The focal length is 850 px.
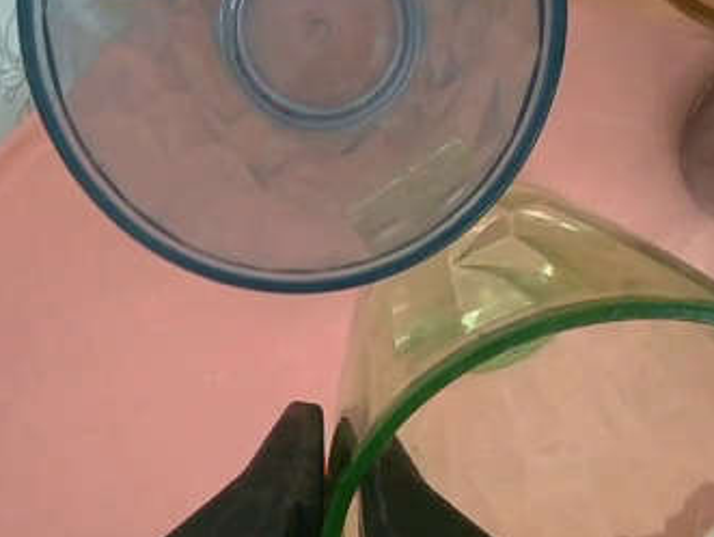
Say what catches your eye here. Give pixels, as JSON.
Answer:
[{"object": "green glass", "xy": [622, 449]}, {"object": "blue-grey glass", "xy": [290, 26]}]

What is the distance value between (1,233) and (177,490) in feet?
0.678

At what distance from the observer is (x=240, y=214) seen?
140 mm

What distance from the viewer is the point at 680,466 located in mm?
159

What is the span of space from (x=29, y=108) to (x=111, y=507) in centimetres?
14.6

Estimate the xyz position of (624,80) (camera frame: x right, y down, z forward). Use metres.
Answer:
(0.083, -0.058, 0.269)

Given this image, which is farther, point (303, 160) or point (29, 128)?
point (29, 128)

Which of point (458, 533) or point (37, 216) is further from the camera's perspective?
point (37, 216)

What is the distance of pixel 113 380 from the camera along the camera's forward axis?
0.294 metres

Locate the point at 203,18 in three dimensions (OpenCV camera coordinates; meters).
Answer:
(-0.044, -0.072, 0.248)

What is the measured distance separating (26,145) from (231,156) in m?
0.156

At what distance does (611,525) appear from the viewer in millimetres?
160

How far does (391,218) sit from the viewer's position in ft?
0.457

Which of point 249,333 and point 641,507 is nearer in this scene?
point 641,507

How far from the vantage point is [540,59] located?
0.132 metres

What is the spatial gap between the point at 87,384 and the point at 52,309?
3.0 centimetres

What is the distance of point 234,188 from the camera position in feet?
0.460

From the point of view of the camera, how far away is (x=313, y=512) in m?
0.107
